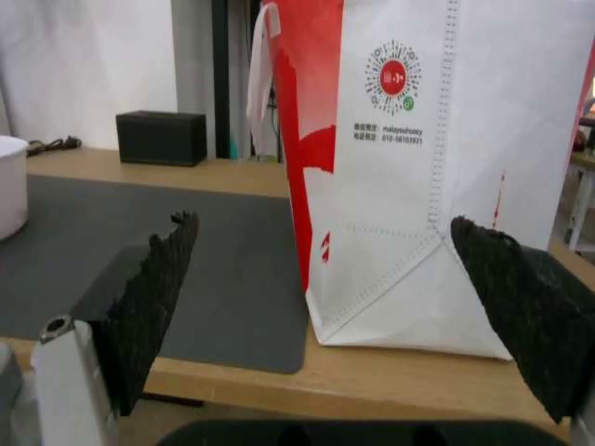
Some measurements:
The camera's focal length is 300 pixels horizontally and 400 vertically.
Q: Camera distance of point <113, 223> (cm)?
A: 51.7 centimeters.
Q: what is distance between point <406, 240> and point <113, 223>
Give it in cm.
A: 48.2 centimeters.
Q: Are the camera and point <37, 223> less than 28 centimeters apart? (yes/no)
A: No.
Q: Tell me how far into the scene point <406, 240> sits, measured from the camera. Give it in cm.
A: 26.7 centimeters.
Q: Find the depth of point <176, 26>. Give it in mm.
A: 848 millimeters.
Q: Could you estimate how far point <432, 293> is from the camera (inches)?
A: 10.9 inches.
